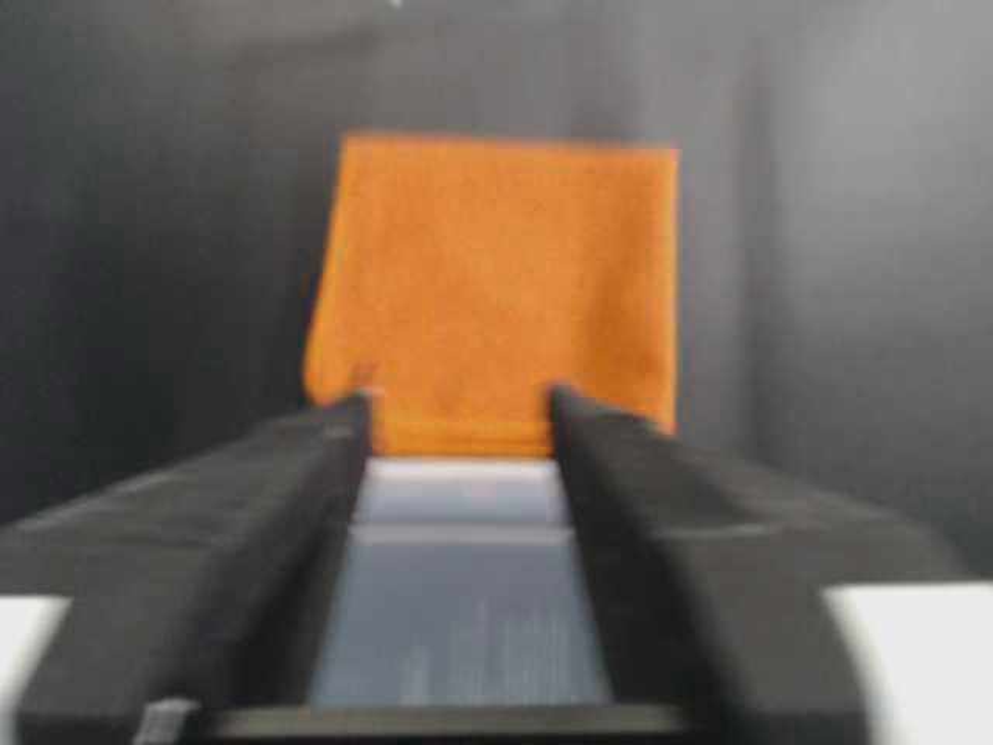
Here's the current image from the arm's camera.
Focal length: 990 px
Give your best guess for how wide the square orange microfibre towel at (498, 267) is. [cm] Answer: Side to side, the width of the square orange microfibre towel at (498, 267) is about 16.2 centimetres.
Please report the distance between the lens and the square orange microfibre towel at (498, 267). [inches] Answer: The square orange microfibre towel at (498, 267) lies at roughly 17.9 inches from the camera.
